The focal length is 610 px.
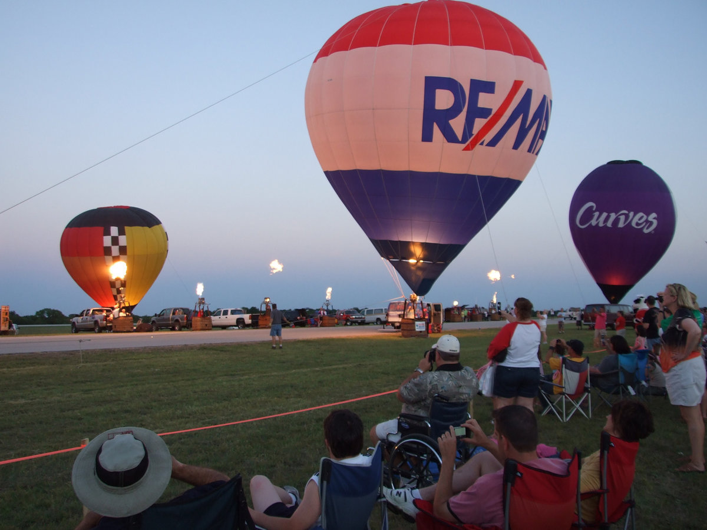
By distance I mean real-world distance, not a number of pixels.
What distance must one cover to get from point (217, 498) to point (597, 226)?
30.1m

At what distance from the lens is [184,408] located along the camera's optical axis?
27.6ft

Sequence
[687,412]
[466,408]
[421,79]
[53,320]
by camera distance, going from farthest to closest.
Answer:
1. [53,320]
2. [421,79]
3. [687,412]
4. [466,408]

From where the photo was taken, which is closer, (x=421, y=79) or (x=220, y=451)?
(x=220, y=451)

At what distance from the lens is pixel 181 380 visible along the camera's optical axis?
11367 mm

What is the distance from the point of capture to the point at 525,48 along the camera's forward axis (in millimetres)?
19500

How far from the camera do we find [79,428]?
7160 millimetres

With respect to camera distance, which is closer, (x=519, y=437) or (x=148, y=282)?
(x=519, y=437)

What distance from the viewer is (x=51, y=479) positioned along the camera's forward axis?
5215 millimetres

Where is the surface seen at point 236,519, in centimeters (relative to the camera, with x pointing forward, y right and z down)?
(270, -52, 113)

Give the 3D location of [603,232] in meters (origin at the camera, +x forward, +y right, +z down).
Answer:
(29.69, 12.16, -1.57)

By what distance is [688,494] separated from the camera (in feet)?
16.8

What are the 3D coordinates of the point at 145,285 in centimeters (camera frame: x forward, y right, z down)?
(3875, -1322, 129)

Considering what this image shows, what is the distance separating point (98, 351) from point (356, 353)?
23.5ft

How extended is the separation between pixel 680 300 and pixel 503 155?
13.8m

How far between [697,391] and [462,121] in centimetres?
1367

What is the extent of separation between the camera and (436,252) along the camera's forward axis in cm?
2148

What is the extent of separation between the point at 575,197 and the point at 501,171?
1340 centimetres

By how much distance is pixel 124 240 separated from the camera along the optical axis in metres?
36.4

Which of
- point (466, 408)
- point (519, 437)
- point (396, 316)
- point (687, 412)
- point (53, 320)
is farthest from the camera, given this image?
point (53, 320)

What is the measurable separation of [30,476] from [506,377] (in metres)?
4.67

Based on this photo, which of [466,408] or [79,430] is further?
[79,430]

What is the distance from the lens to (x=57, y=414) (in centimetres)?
796
